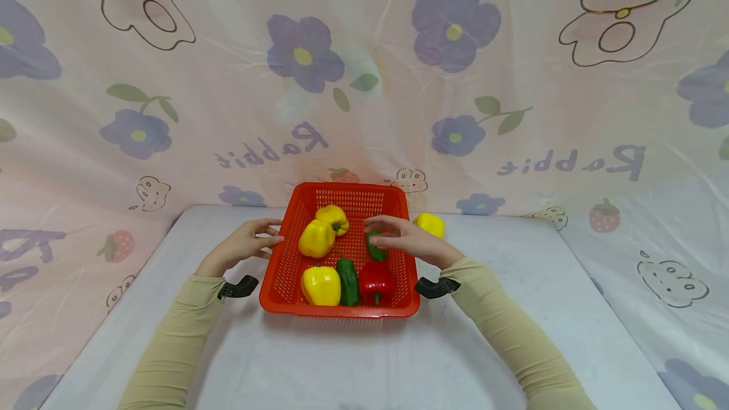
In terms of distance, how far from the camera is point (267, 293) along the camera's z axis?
0.438 m

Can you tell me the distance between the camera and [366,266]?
0.520 m

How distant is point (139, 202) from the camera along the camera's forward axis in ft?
1.810

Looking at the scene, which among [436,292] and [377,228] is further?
[377,228]

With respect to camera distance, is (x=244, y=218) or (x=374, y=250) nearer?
(x=374, y=250)

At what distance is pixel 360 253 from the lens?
0.624 m

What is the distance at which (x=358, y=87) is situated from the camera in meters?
0.438

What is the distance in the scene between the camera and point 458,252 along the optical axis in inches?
16.22

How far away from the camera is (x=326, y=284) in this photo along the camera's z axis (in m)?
0.496

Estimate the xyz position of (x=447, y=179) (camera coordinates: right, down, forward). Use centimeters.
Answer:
(19.9, -6.5, 62.5)

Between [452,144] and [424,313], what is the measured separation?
1.239 ft

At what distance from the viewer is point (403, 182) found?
642mm

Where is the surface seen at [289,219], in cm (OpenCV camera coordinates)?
(-15.5, 3.6, 56.7)

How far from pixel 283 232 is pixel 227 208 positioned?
0.310m

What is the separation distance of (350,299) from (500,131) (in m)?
0.447

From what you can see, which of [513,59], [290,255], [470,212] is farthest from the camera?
[470,212]

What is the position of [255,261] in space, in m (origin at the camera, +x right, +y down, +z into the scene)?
(-0.246, 0.146, 0.612)

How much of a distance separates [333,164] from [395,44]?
11.56 inches

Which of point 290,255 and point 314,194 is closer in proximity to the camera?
point 290,255

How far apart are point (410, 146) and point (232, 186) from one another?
17.31 inches

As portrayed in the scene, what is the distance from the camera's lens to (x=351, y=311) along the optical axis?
41.8 centimetres

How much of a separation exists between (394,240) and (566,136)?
0.386m

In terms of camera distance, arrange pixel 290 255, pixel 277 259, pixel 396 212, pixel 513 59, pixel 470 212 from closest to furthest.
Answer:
pixel 513 59
pixel 277 259
pixel 290 255
pixel 396 212
pixel 470 212
